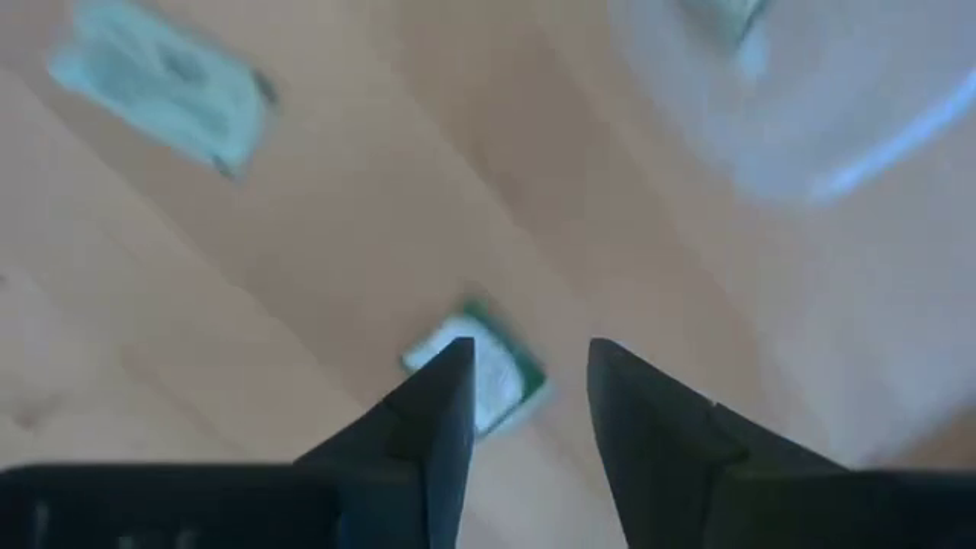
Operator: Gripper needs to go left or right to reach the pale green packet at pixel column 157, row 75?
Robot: Left.
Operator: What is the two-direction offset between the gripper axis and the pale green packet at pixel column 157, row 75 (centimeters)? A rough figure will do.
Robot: Left by 11 cm; up by 6 cm.
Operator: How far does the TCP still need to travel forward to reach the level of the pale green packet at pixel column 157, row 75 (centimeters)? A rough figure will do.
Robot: 7 cm.
